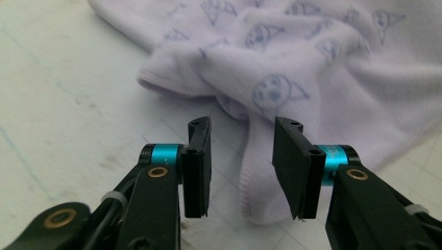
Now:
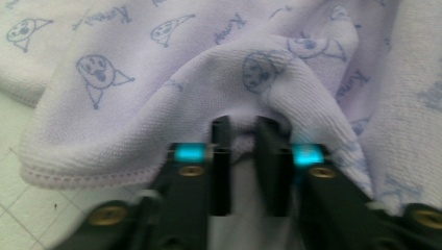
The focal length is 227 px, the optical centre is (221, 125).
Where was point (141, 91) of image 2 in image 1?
hidden
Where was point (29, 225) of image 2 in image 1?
hidden
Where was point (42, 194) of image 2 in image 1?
hidden
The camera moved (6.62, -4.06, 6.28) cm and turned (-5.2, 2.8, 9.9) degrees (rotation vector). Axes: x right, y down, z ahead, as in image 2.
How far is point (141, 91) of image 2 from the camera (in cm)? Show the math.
Same point in image 1: hidden, so can't triangulate
Estimated depth ≈ 10.0 cm
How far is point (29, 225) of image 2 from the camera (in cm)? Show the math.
Same point in image 1: hidden, so can't triangulate
Estimated depth ≈ 10.4 cm
